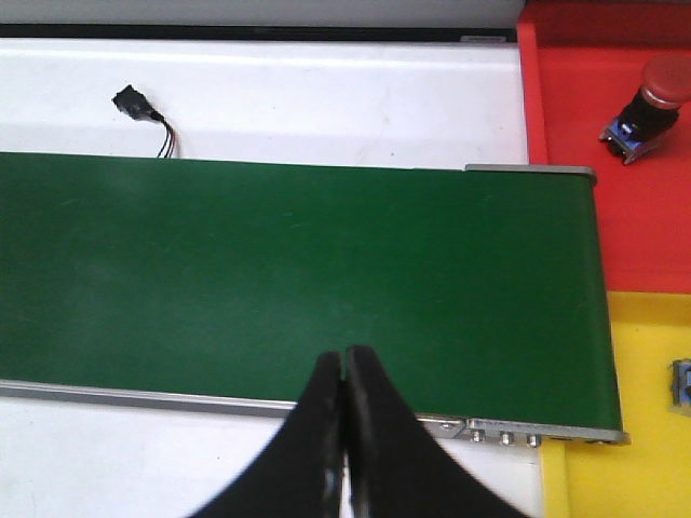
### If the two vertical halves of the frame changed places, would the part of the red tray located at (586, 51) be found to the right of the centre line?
no

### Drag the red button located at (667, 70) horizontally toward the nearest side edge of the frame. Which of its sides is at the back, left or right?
left

